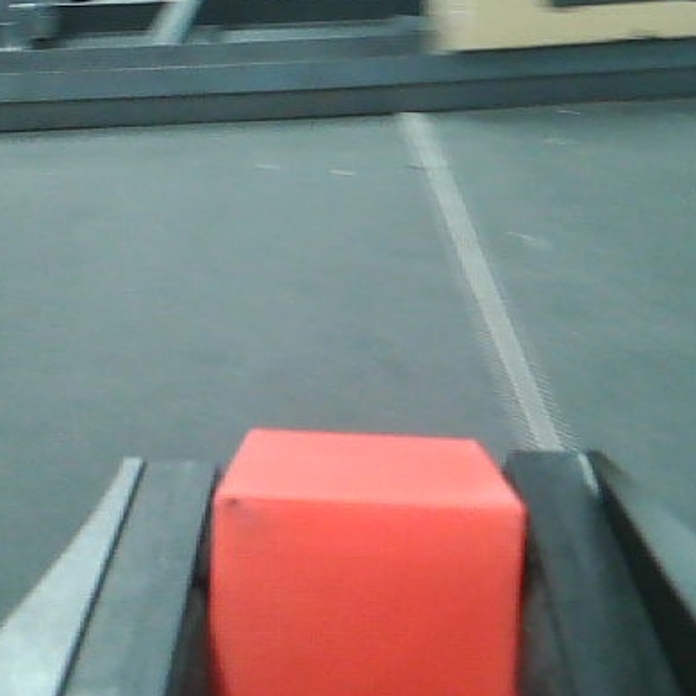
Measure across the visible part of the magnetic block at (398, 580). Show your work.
Real size ≈ 3.2 cm
Edges: (211, 580), (520, 580)
Size in pixels = 520 − 211 = 309 px
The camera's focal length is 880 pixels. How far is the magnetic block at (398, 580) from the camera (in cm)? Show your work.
Distance from the camera = focal length × real size ÷ size in pixels = 880 × 3.2 ÷ 309 = 9.1 cm
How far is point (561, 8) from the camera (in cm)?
111.1
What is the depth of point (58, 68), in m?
1.150
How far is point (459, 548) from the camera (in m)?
0.092
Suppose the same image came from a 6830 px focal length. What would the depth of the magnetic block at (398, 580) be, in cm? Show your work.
Distance from the camera = focal length × real size ÷ size in pixels = 6830 × 3.2 ÷ 309 = 70.7 cm
